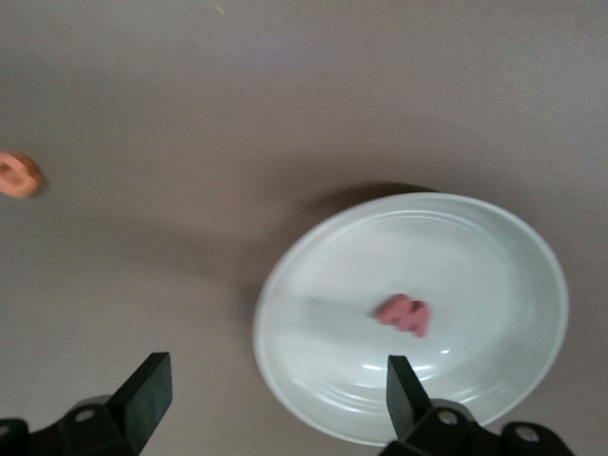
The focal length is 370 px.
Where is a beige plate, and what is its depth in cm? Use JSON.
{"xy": [313, 381], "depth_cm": 27.4}
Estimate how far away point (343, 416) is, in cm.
27.9
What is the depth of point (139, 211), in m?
0.235
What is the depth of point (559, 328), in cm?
23.5
